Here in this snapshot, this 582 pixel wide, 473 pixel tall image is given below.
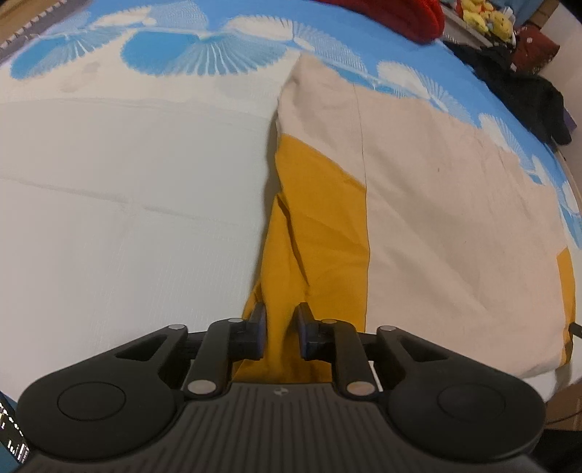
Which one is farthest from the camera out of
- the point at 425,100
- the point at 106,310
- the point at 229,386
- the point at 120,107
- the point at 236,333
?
the point at 425,100

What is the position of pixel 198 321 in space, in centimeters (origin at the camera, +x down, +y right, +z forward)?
(5.6, -6.2, 18.1)

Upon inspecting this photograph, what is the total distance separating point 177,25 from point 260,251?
0.435 meters

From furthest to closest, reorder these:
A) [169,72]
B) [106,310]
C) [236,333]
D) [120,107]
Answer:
1. [169,72]
2. [120,107]
3. [106,310]
4. [236,333]

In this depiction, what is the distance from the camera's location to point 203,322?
0.598 feet

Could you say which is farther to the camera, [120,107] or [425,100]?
[425,100]

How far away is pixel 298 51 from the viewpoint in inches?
14.25

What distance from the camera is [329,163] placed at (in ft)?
0.648

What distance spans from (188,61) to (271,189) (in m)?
0.236

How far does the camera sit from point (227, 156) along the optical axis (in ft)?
0.794

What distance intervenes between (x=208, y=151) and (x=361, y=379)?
9.16 inches

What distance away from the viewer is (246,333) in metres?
0.100

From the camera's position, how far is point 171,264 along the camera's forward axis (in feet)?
0.630

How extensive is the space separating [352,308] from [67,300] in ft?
0.697

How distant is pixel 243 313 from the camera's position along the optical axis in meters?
0.191

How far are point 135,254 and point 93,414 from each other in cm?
16.5

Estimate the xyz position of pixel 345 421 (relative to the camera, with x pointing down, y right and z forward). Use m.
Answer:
(0.039, 0.013, 0.049)

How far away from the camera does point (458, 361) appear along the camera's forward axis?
63 millimetres

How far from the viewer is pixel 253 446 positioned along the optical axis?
1.65 inches

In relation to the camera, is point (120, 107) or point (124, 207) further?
point (120, 107)

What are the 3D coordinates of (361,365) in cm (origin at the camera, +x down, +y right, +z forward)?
(3.5, 2.2, 7.0)

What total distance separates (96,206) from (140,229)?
0.050 meters
